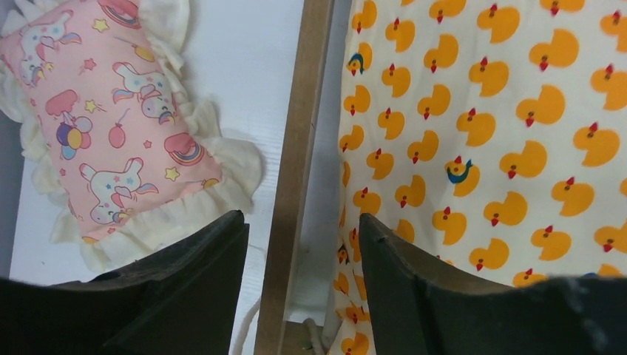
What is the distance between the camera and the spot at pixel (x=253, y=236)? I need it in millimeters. I'd say 310 mm.
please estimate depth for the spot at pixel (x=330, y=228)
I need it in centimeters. Somewhere near 30.8 cm.
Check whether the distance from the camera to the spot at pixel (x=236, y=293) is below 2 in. no
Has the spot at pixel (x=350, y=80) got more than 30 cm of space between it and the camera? no
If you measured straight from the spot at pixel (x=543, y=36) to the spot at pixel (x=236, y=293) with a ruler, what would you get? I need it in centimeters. The distance is about 16.0 cm.
